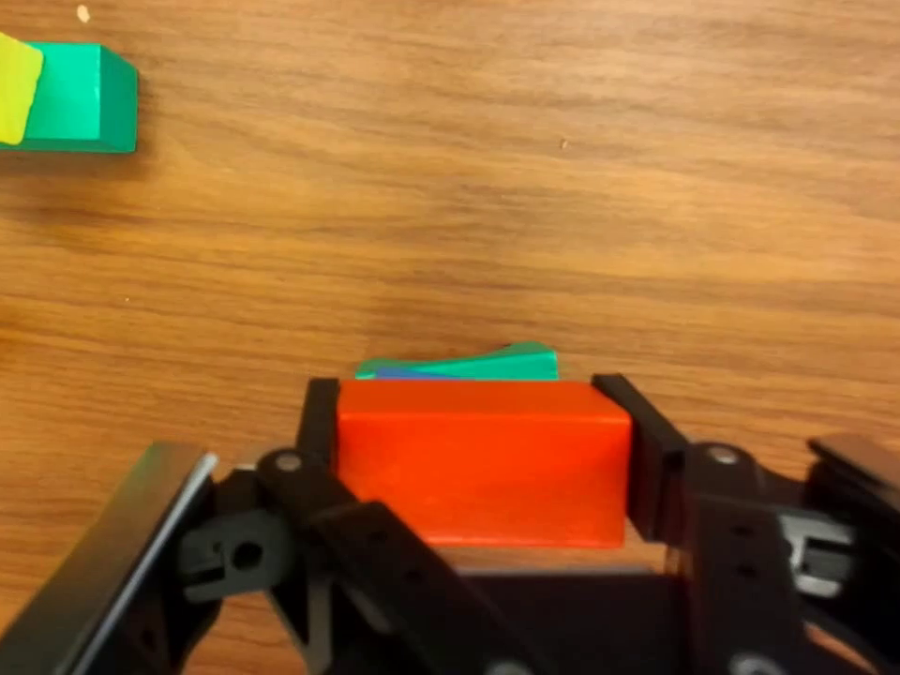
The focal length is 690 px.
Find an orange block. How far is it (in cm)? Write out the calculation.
Pixel: (490, 457)
Opposite edges: (481, 545), (483, 381)
Apparent size = √((483 − 481)² + (545 − 381)²) = 164 px
Actual size ≈ 3.5 cm
Depth = focal length × actual size / apparent size = 690 × 3.5 / 164 = 14.7 cm
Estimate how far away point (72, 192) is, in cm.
24.5
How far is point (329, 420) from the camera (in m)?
0.14
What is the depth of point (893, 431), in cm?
22.6
